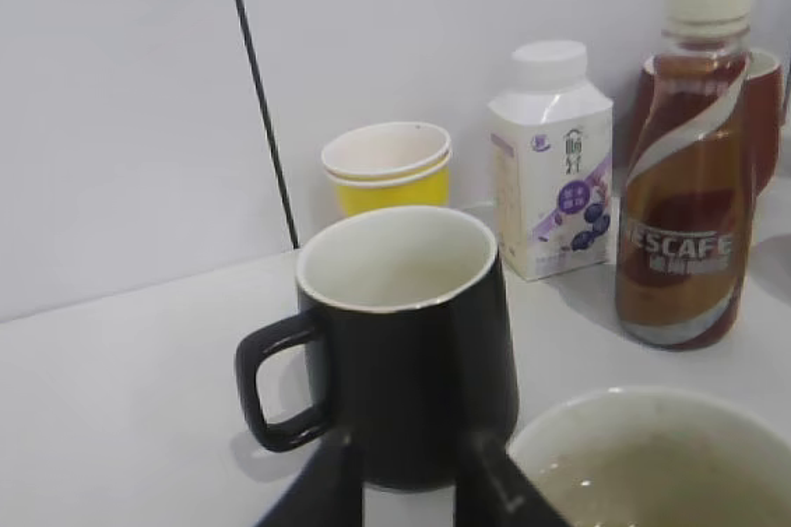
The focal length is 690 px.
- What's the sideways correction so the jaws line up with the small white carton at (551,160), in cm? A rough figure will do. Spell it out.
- right by eight centimetres
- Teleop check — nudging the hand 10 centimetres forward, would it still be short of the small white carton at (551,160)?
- yes
